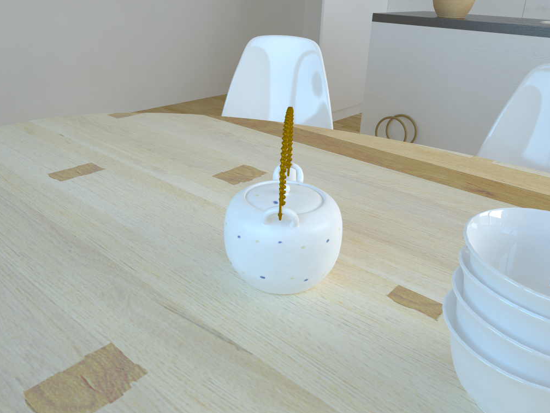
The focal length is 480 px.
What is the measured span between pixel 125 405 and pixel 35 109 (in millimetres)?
3502

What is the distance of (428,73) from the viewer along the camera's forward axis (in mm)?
2244

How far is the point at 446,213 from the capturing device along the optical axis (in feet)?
2.67

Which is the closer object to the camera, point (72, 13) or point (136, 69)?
point (72, 13)

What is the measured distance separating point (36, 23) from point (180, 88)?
4.53 feet

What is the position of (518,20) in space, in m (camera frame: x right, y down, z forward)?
(1.14, -0.87, 2.22)

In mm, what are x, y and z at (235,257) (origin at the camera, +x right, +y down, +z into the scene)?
(-46, 60, 568)

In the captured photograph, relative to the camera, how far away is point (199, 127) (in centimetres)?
121

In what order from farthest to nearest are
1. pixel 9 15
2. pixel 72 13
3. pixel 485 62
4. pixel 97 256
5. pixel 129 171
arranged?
pixel 72 13 → pixel 9 15 → pixel 485 62 → pixel 129 171 → pixel 97 256

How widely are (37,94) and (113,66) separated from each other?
2.09 feet

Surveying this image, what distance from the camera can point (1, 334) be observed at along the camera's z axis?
508 mm

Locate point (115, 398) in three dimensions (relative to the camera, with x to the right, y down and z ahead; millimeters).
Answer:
(-142, 170, 441)

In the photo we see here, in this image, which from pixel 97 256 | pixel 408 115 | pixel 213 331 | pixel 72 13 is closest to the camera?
pixel 213 331

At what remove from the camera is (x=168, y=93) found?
4279 millimetres

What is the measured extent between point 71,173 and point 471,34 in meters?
1.83

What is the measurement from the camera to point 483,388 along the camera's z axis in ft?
1.33

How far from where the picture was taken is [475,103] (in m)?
2.15

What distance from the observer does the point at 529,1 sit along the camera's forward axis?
341 centimetres

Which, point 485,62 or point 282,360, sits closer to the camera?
point 282,360

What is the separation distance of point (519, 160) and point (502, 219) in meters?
1.07

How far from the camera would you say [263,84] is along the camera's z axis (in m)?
1.71

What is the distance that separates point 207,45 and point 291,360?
4.33 m
